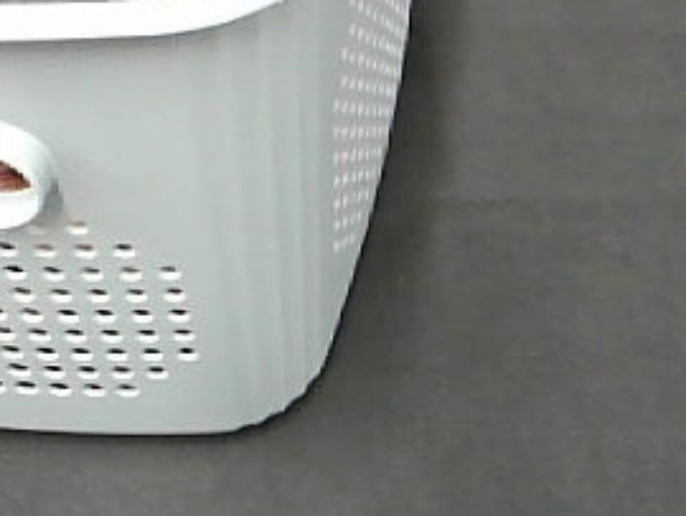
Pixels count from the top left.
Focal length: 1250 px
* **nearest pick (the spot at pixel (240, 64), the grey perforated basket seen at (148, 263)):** the spot at pixel (240, 64)
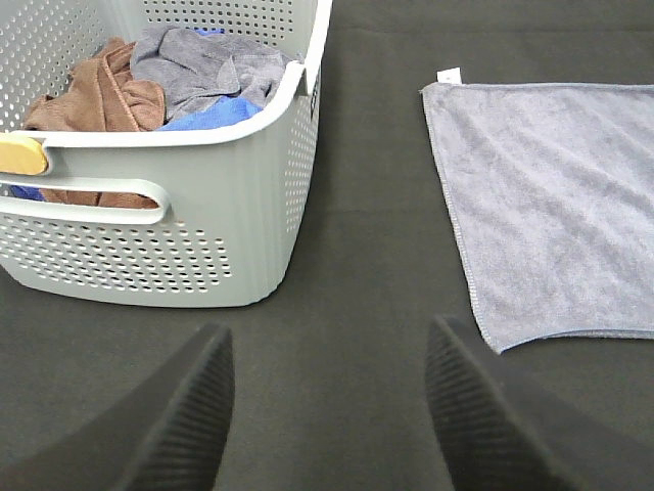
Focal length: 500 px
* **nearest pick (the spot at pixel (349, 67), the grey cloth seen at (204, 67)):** the grey cloth seen at (204, 67)
